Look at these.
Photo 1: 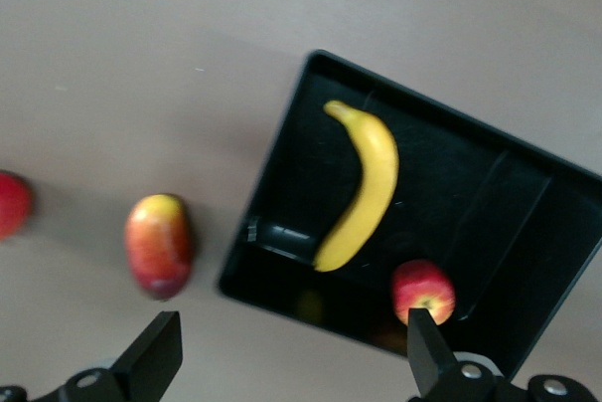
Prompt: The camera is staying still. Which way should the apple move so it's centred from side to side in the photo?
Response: left

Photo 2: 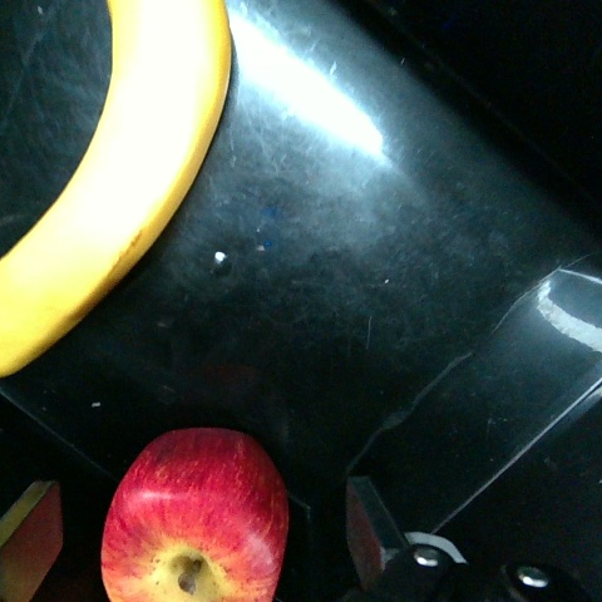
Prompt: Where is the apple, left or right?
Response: left

